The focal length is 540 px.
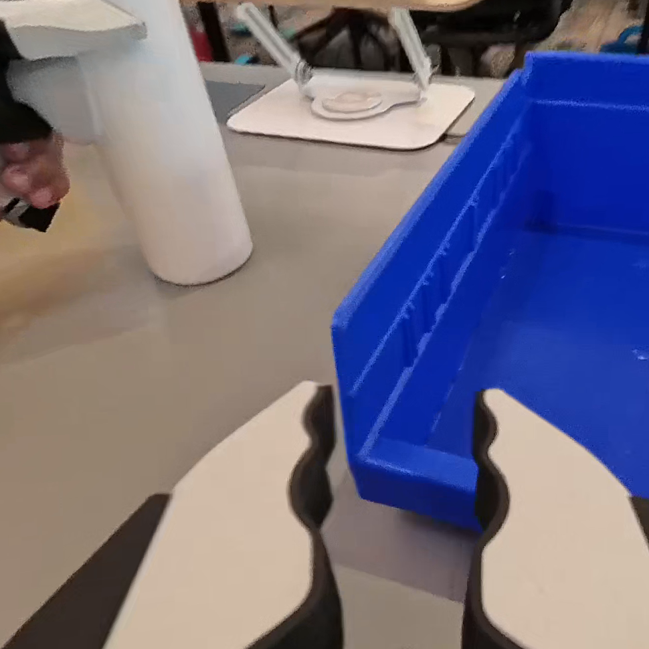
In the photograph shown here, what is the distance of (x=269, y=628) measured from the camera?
64 millimetres

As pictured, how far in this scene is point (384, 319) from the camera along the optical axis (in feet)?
0.656

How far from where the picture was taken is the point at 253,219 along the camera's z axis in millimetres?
462

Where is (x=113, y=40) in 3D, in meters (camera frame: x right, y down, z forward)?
(-0.093, -0.125, 0.299)

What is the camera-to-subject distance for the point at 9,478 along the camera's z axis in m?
0.281

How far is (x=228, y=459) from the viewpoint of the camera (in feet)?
0.327

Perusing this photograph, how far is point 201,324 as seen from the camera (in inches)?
14.25

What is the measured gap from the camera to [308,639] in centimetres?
6.4

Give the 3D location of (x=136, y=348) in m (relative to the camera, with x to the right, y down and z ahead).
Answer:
(-0.111, 0.018, 0.351)

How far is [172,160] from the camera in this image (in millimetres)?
348

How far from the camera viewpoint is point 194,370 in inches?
12.88
